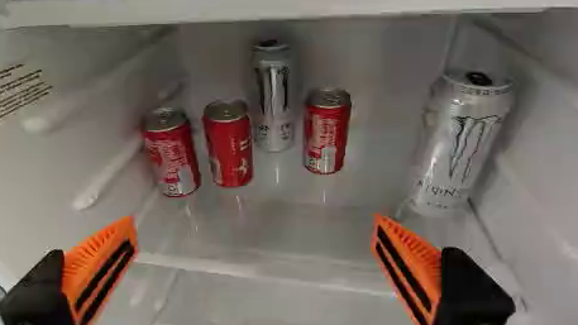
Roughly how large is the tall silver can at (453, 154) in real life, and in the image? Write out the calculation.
Real size ~ 14.9 cm
Edges: (434, 215), (479, 73)
Apparent size = sqrt((479 - 434)**2 + (215 - 73)**2) = 149 px
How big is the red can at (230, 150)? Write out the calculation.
Real size ~ 11.0 cm
Edges: (223, 102), (237, 187)
Apparent size = sqrt((237 - 223)**2 + (187 - 102)**2) = 86 px
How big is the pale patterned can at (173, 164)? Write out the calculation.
Real size ~ 11.1 cm
Edges: (162, 107), (179, 195)
Apparent size = sqrt((179 - 162)**2 + (195 - 107)**2) = 90 px
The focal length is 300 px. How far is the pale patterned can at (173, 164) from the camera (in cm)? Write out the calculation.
Distance from the camera = focal length * real size / apparent size = 300 * 11.1 / 90 = 37.0 cm
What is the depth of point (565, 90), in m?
0.217
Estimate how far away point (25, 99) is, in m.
0.222
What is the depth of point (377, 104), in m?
0.447
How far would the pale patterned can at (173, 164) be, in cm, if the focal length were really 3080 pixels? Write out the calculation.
Distance from the camera = focal length * real size / apparent size = 3080 * 11.1 / 90 = 379.9 cm
